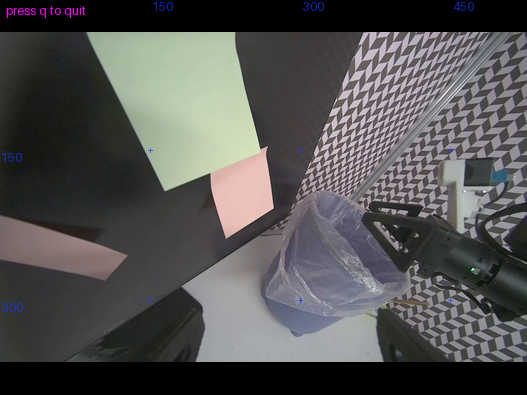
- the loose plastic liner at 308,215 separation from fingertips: 0.246 m
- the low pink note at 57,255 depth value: 0.100 m
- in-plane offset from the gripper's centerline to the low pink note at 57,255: 0.119 m left and 0.020 m up
